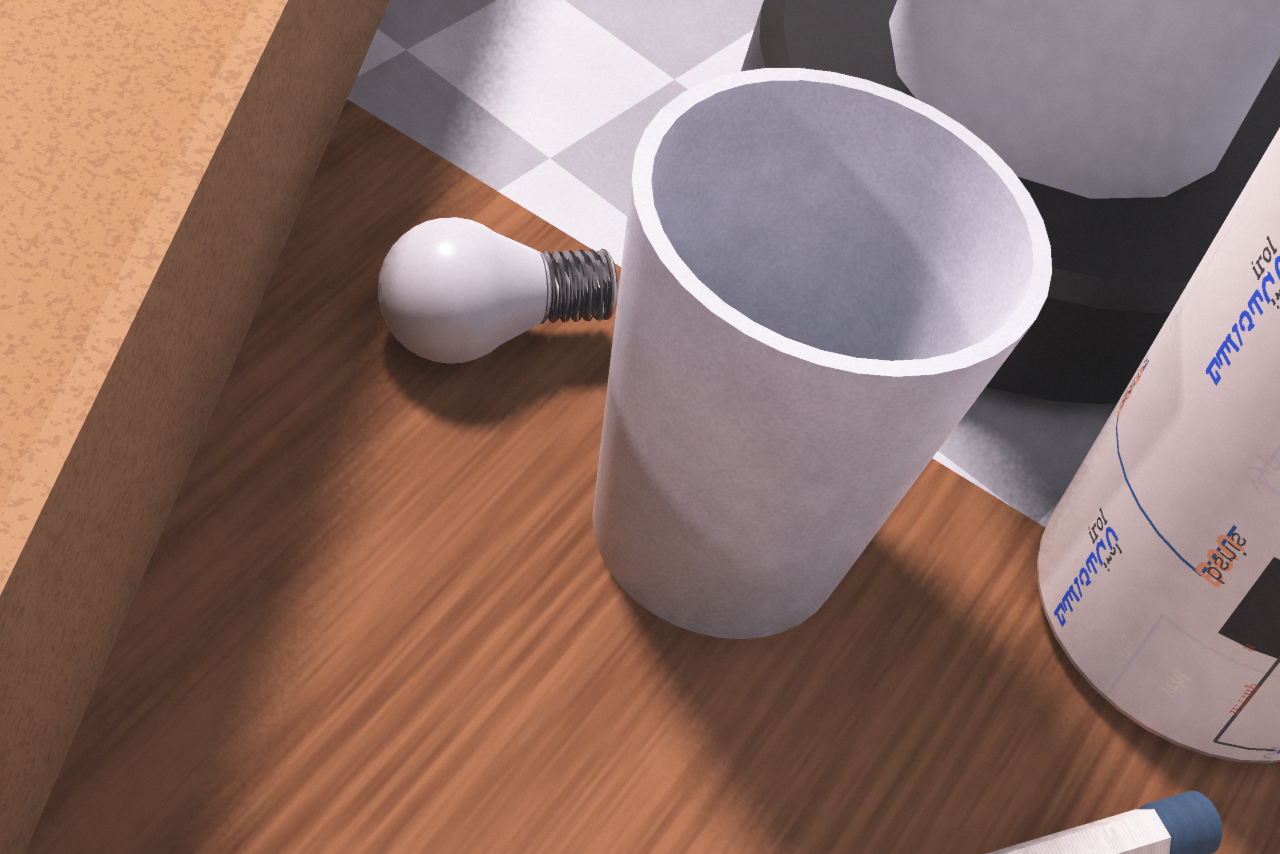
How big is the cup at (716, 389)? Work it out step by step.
Actual span ≈ 9.6 cm
Edge pixels: (598, 549), (929, 105)
Apparent span = √((929 - 598)² + (549 - 105)²) = 554 px
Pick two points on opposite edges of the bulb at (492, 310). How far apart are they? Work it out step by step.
Actual span ≈ 2.2 cm
Edge pixels: (483, 355), (508, 238)
Apparent span = √((508 - 483)² + (355 - 238)²) = 120 px
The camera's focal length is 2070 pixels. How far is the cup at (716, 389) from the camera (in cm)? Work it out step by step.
Distance = focal length · actual span / apparent span = 2070 · 9.6 / 554 = 35.9 cm
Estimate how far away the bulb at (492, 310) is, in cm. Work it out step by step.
Distance = focal length · actual span / apparent span = 2070 · 2.2 / 120 = 38.0 cm
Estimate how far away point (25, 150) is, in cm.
39.9
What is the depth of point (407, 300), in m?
0.373
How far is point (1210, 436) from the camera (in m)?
0.325
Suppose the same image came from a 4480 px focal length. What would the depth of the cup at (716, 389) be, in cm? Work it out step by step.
Distance = focal length · actual span / apparent span = 4480 · 9.6 / 554 = 77.6 cm
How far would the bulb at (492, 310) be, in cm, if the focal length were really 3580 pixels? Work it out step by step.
Distance = focal length · actual span / apparent span = 3580 · 2.2 / 120 = 65.6 cm
